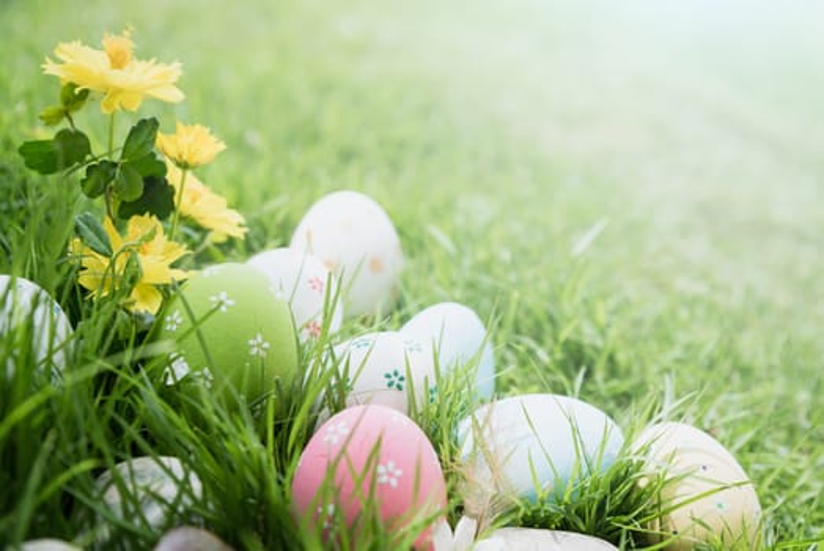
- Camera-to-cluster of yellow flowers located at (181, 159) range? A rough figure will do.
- around 44 cm
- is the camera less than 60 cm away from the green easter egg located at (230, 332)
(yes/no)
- yes
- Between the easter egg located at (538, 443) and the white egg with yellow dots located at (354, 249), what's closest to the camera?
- the easter egg
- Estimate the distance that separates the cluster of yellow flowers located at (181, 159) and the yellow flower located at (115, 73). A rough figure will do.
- around 4 cm
